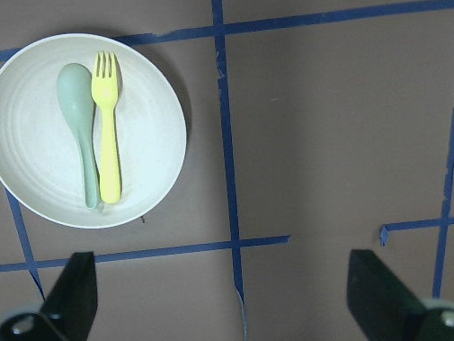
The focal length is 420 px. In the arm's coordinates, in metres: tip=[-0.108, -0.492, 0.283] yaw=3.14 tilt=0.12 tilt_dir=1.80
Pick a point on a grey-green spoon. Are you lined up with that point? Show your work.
Grey-green spoon: pixel (74, 79)
Going straight down, the gripper lands at: (199, 108)
Gap right in the picture ≈ -0.123 m
Gap up in the picture ≈ 0.034 m
Picture right, in the arm's axes = (cos(yaw), sin(yaw)) = (cos(3.14), sin(3.14)) = (-1.000, 0.002)
Picture up, in the arm's axes = (-sin(yaw), cos(yaw)) = (-0.002, -1.000)
Move = gap right × picture right + gap up × picture up = -0.123 × (-1.000, 0.002) + 0.034 × (-0.002, -1.000) = (0.123, -0.034) m
Target = tip + move = (-0.108, -0.492) + (0.123, -0.034) = (0.015, -0.526) m
Distance to move = √(0.123² + (-0.034)²) = 0.128 m
Lined up (within 0.02 m)? 0.128 ≥ 0.02, so no
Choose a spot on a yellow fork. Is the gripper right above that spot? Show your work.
Yellow fork: pixel (104, 79)
Going straight down, the gripper lands at: (199, 108)
Gap right in the picture ≈ -0.091 m
Gap up in the picture ≈ 0.035 m
Picture right, in the arm's axes = (cos(yaw), sin(yaw)) = (cos(3.14), sin(3.14)) = (-1.000, 0.002)
Picture up, in the arm's axes = (-sin(yaw), cos(yaw)) = (-0.002, -1.000)
Move = gap right × picture right + gap up × picture up = -0.091 × (-1.000, 0.002) + 0.035 × (-0.002, -1.000) = (0.091, -0.035) m
Target = tip + move = (-0.108, -0.492) + (0.091, -0.035) = (-0.017, -0.527) m
Distance to move = √(0.091² + (-0.035)²) = 0.097 m
Lined up (within 0.02 m)? 0.097 ≥ 0.02, so no
